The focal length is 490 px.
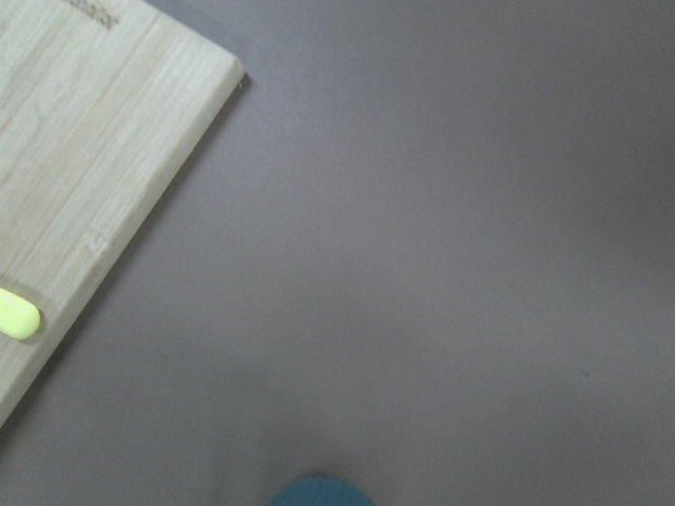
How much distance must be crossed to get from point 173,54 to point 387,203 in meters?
0.167

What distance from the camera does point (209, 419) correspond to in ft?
0.954

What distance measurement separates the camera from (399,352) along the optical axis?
0.284 meters

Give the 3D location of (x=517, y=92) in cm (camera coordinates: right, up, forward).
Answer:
(10.9, 9.8, 29.9)

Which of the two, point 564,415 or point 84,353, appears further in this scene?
point 84,353

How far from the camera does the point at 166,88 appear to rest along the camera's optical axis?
30.8 centimetres

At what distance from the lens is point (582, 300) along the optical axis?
0.277 meters

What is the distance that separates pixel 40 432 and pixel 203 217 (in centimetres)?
16.6

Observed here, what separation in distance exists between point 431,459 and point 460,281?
3.99 inches

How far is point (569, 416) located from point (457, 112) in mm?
188

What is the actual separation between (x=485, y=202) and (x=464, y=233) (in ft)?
0.074

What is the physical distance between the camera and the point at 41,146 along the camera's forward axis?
1.022ft

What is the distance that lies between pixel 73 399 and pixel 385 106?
0.266m

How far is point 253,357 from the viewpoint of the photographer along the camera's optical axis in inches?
11.55

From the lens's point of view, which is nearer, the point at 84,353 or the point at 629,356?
the point at 629,356

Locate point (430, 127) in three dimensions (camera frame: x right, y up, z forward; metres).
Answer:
(0.057, 0.077, 0.302)

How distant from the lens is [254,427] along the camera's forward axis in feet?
0.942

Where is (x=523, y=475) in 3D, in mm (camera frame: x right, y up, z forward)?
(101, -123, 267)

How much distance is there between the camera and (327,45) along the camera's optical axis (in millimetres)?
317

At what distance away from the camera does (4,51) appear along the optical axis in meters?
0.326

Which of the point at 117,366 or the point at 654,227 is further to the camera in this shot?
the point at 117,366
